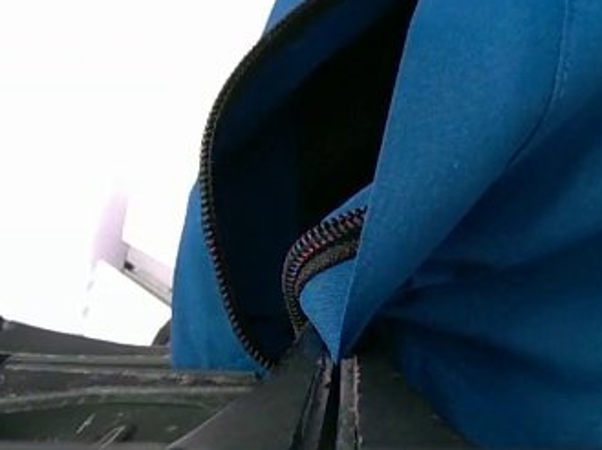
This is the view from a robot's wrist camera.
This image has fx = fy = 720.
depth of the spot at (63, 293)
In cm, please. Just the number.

80.0

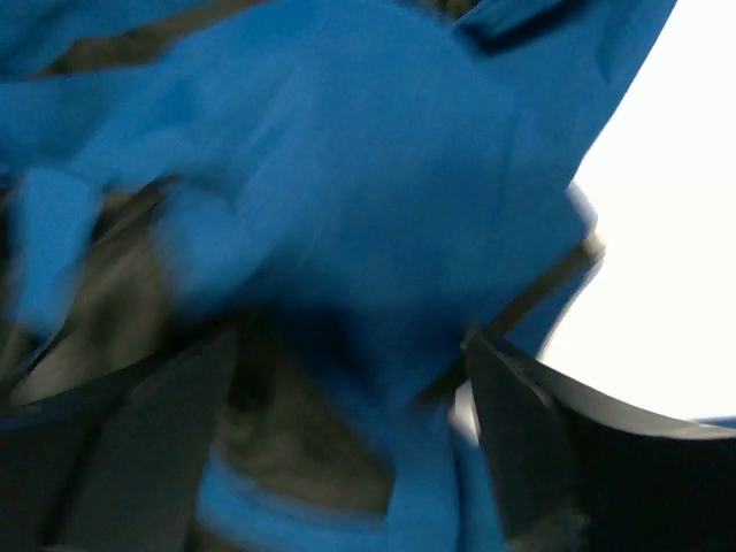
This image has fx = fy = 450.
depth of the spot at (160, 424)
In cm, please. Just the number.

9.8

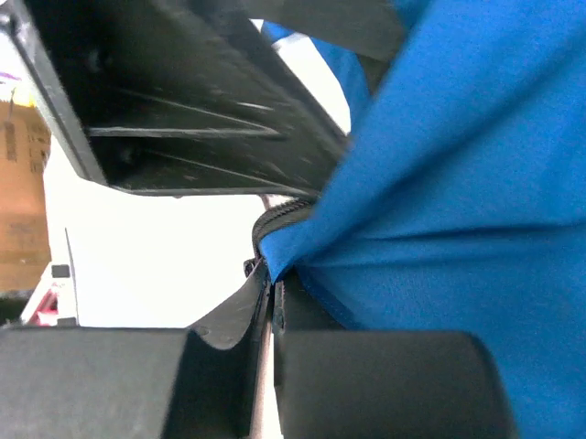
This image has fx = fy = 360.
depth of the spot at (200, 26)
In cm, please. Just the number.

7.3

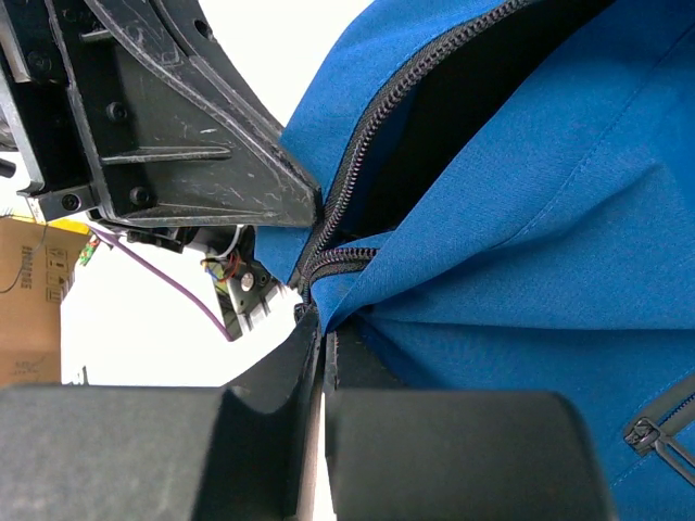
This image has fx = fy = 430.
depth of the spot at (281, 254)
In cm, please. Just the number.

15.4

